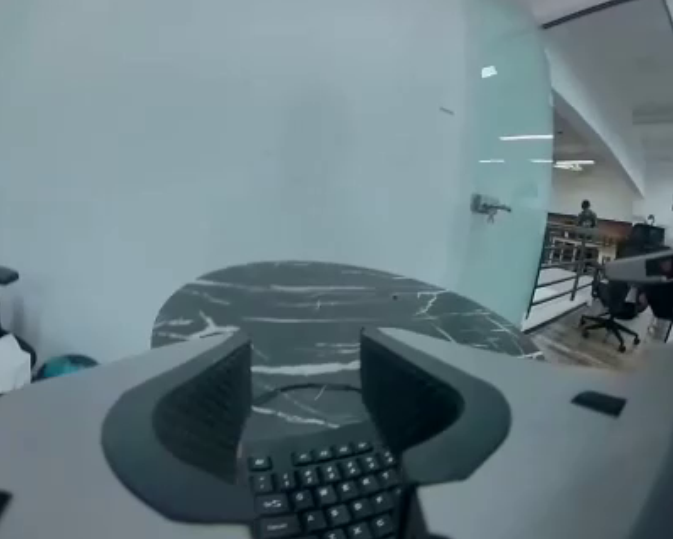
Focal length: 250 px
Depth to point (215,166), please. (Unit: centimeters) Approximately 71.4 centimeters.
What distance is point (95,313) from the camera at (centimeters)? It's about 70.3 centimeters away.
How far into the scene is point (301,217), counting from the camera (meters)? Maybe 0.879 meters.
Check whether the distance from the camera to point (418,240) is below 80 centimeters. Nope.
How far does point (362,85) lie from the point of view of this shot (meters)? Approximately 0.805 meters.
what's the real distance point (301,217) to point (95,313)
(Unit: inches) Straight line: 33.0 inches.
